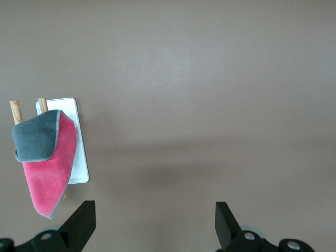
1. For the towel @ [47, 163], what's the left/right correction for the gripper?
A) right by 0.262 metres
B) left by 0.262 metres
B) left by 0.262 metres
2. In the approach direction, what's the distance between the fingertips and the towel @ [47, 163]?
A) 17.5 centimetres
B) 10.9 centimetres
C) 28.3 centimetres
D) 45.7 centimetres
C) 28.3 centimetres
